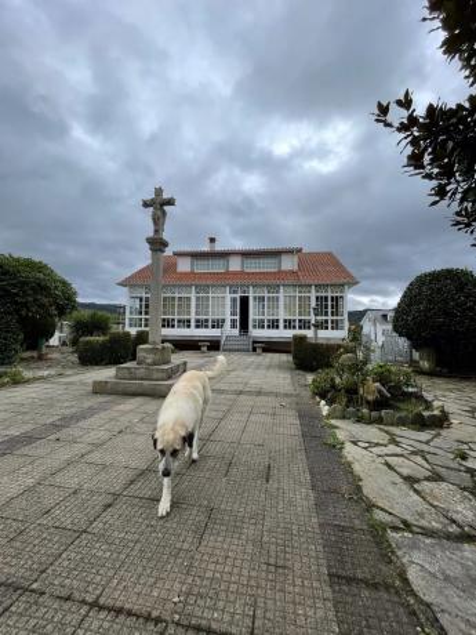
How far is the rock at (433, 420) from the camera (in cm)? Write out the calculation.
Edge pixels: (423, 419), (444, 419)
True span ≈ 34.6 cm
Span in the image = 444 - 423 = 21 px
Focal length ≈ 310 px
Depth = focal length × true span / span in the image = 310 × 34.6 / 21 = 510.8 cm
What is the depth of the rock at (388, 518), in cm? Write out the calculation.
Edge pixels: (372, 513), (404, 527)
True span ≈ 29.0 cm
Span in the image = √((404 - 372)² + (527 - 513)²) = 35 px
Depth = focal length × true span / span in the image = 310 × 29.0 / 35 = 256.9 cm
